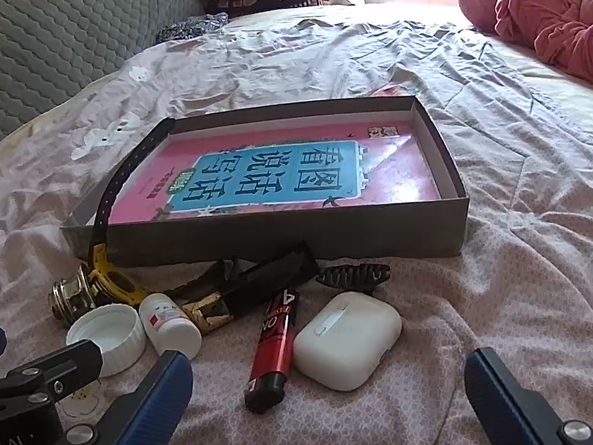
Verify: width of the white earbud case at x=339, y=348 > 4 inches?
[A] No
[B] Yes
A
